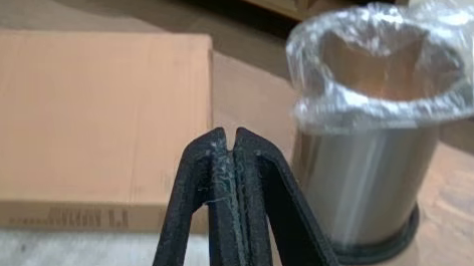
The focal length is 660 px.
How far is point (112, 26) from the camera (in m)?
1.479
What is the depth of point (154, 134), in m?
1.111
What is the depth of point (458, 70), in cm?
80.8
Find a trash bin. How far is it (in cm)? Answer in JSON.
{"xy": [374, 148], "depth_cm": 84.2}
